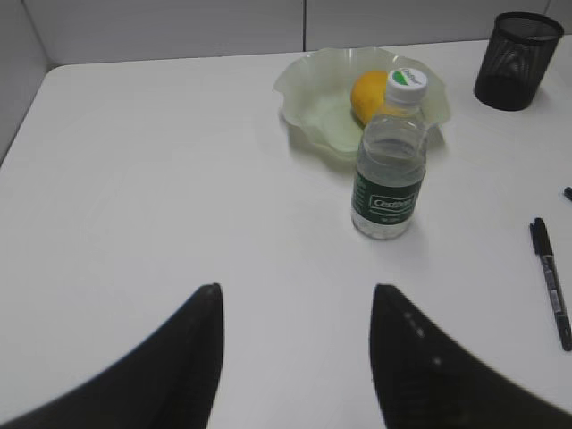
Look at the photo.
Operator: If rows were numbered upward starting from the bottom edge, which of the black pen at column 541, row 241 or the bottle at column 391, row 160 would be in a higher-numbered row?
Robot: The bottle.
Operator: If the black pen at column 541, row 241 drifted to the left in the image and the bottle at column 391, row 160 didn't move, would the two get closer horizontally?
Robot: Yes.
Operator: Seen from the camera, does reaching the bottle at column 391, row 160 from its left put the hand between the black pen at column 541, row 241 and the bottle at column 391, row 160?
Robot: No.
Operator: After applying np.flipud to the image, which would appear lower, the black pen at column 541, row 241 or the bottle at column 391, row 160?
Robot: The bottle.
